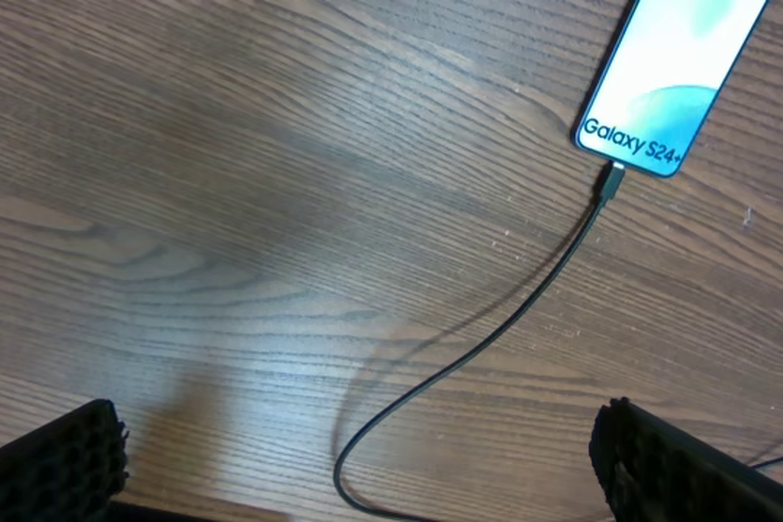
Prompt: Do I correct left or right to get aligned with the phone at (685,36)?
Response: Right.

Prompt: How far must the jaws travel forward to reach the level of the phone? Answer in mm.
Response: Approx. 225 mm.

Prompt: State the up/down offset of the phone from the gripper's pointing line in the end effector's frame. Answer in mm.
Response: 70 mm up.

